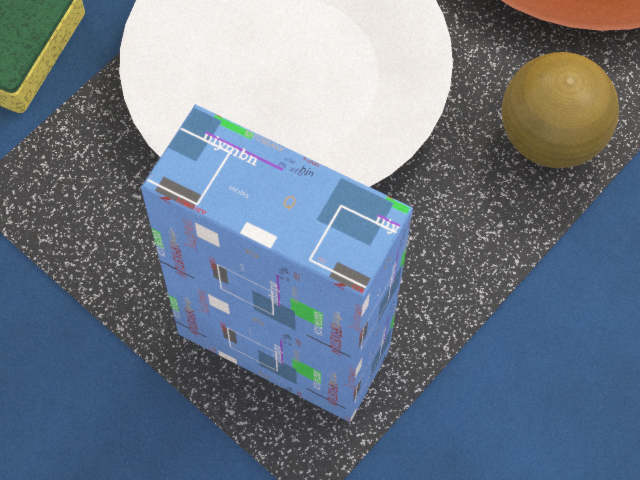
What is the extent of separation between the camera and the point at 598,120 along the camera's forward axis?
645 mm

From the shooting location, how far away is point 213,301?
1.894 feet

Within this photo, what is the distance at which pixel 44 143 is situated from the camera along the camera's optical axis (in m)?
0.69

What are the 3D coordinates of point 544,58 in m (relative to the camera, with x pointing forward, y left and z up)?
(0.656, -0.108, 0.088)

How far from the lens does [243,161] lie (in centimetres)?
50.6

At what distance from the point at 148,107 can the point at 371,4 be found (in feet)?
0.43

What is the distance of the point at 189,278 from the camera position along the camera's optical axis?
1.859 feet

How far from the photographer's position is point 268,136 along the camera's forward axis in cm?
68.9

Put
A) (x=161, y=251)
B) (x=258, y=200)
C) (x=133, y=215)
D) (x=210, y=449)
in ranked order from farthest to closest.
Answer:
1. (x=133, y=215)
2. (x=210, y=449)
3. (x=161, y=251)
4. (x=258, y=200)

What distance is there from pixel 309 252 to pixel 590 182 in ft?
0.79

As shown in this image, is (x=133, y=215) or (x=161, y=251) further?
(x=133, y=215)

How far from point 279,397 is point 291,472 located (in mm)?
36

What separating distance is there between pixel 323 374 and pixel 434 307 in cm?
9.0

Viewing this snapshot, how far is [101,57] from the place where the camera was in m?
0.71

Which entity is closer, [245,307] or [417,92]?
[245,307]

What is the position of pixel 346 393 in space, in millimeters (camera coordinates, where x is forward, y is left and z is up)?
(596, -12, -67)

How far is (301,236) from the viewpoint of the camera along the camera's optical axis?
19.43 inches
